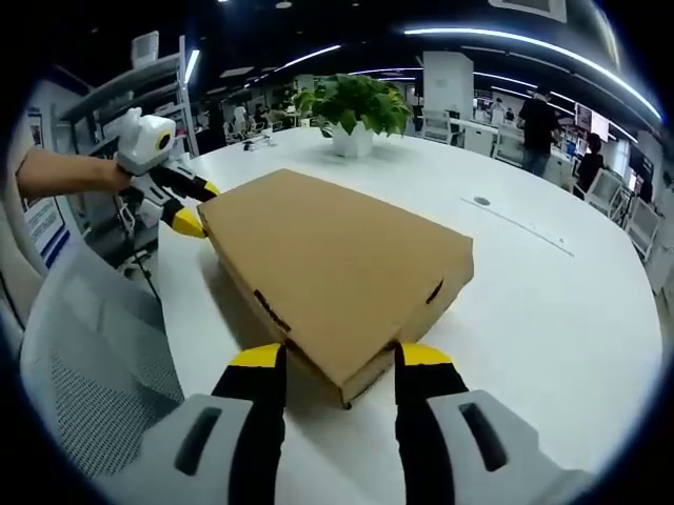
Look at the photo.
the potted green plant at pixel (352, 105) depth value: 55.6 cm
the surface at (296, 298) depth (from camera): 12.4 cm
farther object (the surface at (190, 118) | the surface at (437, 152)): the surface at (190, 118)
the surface at (304, 364) depth from viewpoint: 10.6 cm
the surface at (249, 101) camera distance: 492.4 cm
